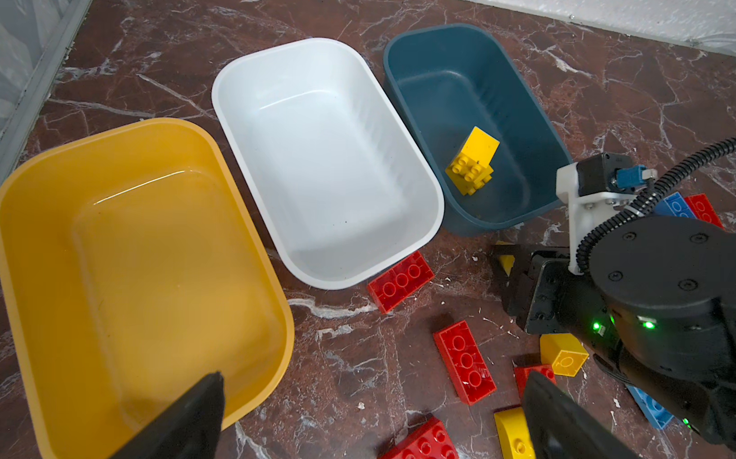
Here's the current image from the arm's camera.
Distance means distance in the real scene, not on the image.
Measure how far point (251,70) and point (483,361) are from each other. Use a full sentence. Point (251,70) and point (483,361) sit about 363 mm from each other.
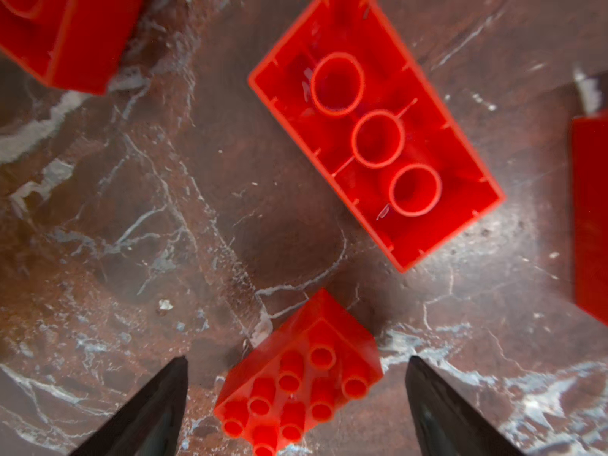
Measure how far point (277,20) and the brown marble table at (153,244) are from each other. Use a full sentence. Point (277,20) and the brown marble table at (153,244) sit about 89 mm from each other.
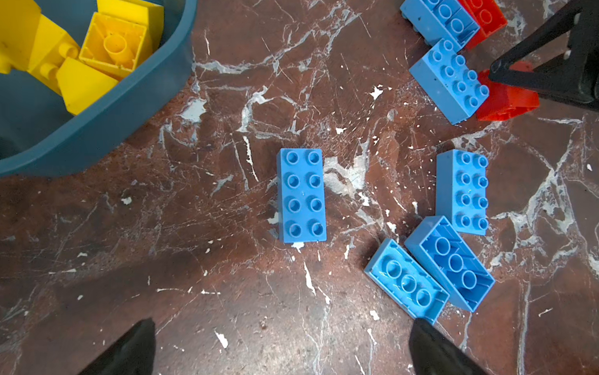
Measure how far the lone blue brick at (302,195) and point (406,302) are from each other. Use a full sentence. The lone blue brick at (302,195) and point (406,302) sit about 116 mm from each other.
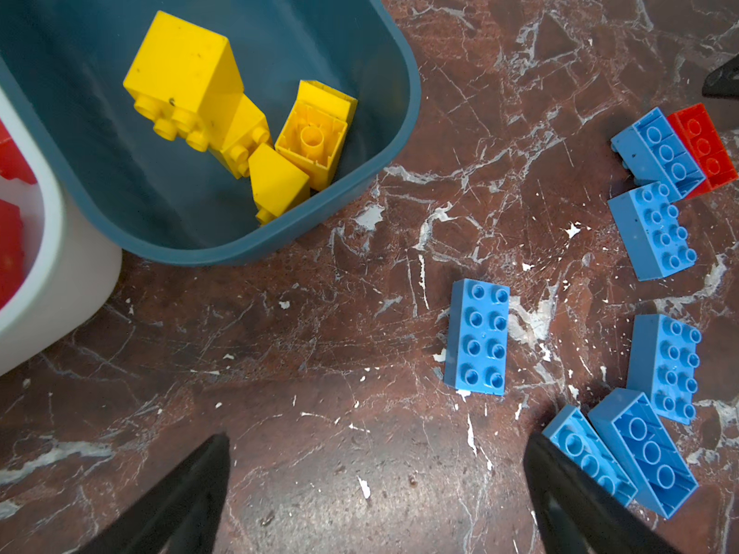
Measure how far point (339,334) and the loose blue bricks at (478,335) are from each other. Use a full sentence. Point (339,334) and the loose blue bricks at (478,335) sit about 86 mm from each other.
